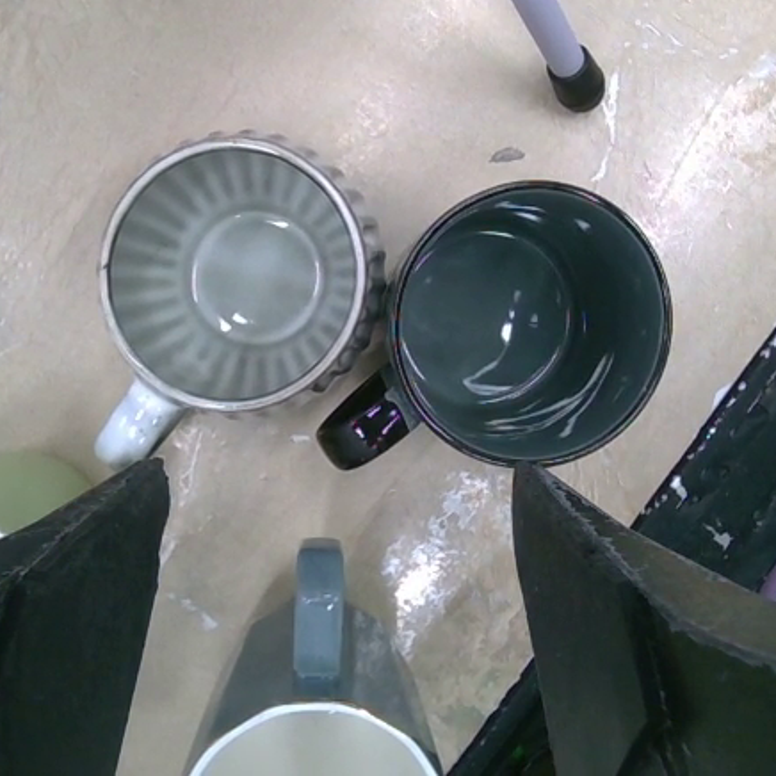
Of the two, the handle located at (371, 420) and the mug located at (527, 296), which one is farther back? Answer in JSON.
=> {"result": "mug"}
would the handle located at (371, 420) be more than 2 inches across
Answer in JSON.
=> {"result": false}
